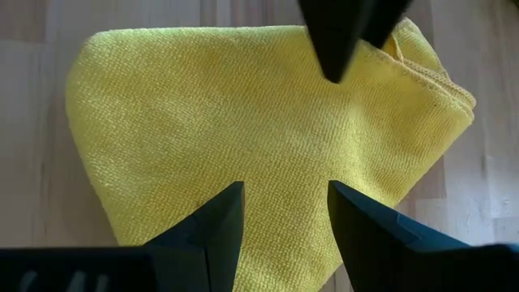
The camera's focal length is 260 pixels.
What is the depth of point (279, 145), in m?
0.154
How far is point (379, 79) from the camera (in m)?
0.166
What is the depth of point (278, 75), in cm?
16.0
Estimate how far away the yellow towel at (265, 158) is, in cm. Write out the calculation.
Actual size ~ 21.6 cm
Opposite edges: (85, 165), (443, 152)
Apparent size = sqrt((443 - 85)**2 + (165 - 152)**2) = 358 px
Depth = focal length * actual size / apparent size = 260 * 21.6 / 358 = 15.7 cm
